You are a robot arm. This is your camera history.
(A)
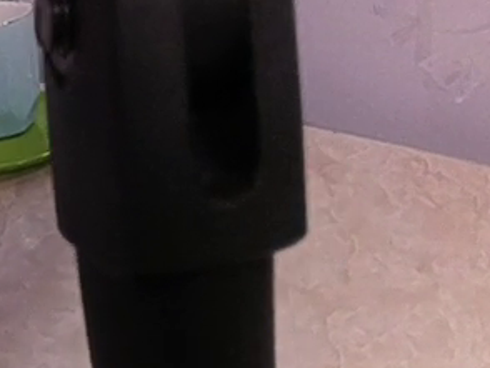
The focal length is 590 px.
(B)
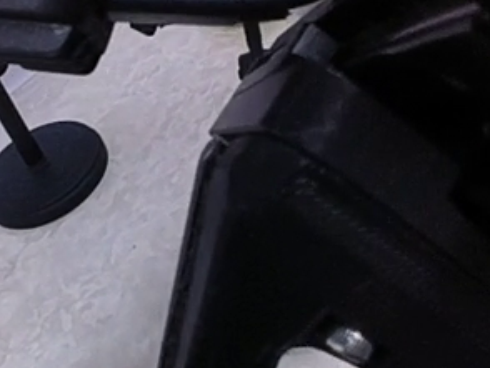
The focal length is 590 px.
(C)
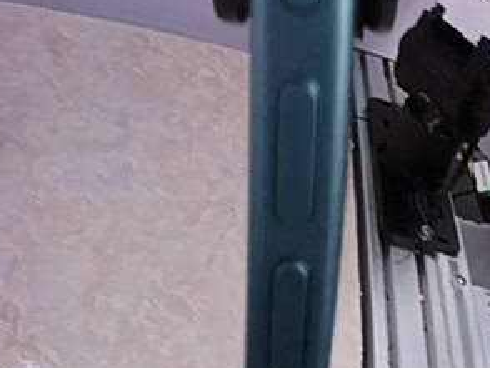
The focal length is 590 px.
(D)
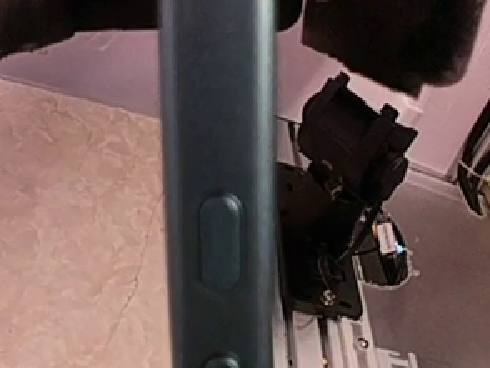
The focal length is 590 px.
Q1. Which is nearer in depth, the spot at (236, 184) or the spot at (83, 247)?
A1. the spot at (236, 184)

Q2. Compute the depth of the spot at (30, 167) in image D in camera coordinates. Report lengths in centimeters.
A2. 48.3 cm

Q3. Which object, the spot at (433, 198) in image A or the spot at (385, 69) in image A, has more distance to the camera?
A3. the spot at (385, 69) in image A

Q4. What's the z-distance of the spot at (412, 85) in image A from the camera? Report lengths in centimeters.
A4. 57.6 cm

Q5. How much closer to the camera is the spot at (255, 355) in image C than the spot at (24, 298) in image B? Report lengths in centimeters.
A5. 31.5 cm

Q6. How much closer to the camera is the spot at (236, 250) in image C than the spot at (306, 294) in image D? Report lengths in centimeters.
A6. 6.1 cm

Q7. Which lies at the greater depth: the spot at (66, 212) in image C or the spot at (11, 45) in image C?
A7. the spot at (11, 45) in image C

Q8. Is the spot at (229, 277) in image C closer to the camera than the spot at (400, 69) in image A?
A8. yes

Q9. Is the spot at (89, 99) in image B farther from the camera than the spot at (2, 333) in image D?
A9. yes

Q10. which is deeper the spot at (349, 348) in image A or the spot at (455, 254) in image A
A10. the spot at (455, 254) in image A

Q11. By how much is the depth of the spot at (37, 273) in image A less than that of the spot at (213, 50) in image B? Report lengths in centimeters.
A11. 19.5 cm

